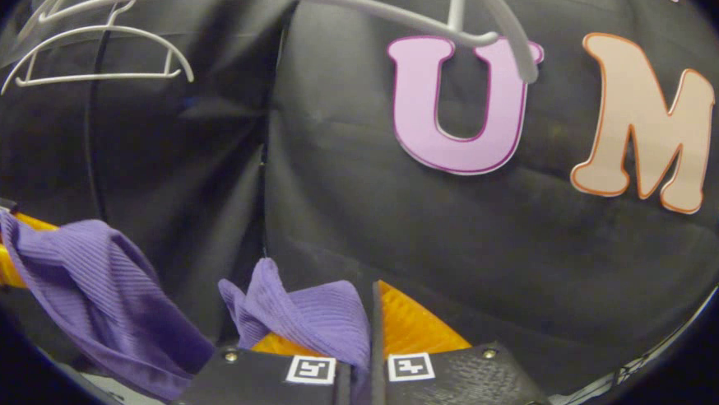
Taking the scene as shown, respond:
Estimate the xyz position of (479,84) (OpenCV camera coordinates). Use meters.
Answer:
(0.220, -0.237, 0.393)

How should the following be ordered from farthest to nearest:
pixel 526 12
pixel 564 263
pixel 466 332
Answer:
pixel 466 332, pixel 564 263, pixel 526 12

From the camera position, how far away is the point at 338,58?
0.537 meters

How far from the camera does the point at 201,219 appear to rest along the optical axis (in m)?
0.624

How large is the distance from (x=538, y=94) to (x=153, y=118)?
2.585ft

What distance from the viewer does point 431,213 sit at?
517 mm

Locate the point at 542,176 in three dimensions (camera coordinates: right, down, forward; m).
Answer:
(0.318, -0.042, 0.372)

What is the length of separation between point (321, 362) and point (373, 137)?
0.524 m

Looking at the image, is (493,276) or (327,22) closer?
(493,276)

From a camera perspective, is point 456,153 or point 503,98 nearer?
point 503,98

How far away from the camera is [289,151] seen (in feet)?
2.278

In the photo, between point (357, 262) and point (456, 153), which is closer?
point (456, 153)

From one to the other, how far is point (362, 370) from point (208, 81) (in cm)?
68.9

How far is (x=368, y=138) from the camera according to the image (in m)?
0.553

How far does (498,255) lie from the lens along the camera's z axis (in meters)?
0.453

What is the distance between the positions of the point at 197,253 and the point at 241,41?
0.673 meters

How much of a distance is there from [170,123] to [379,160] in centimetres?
50.5

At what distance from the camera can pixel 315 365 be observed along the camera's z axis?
0.069 metres

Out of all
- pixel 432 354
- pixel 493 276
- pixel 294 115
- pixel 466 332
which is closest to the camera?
pixel 432 354

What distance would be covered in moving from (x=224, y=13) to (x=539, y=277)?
3.221 feet

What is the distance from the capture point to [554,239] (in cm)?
37.9

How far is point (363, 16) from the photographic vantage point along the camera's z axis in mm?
475

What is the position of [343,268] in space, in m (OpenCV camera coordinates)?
(-0.042, 0.203, 0.682)
